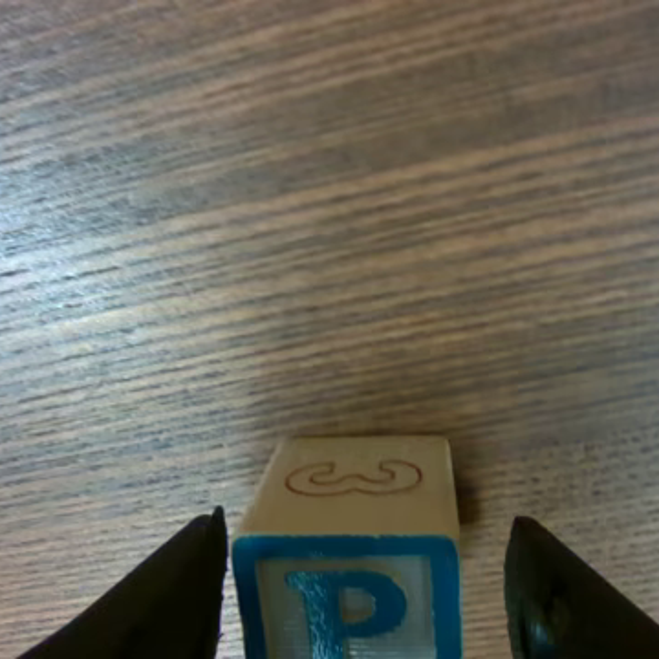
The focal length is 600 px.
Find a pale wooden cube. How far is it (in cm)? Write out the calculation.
Position in the image: (345, 540)
Opposite edges: (233, 547), (456, 547)
Apparent size = 456 - 233 = 223 px
Physical size ≈ 2.8 cm
Distance = focal length × physical size / apparent size = 600 × 2.8 / 223 = 7.5 cm
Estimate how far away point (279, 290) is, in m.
0.10
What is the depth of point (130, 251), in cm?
9.8
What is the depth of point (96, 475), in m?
0.11
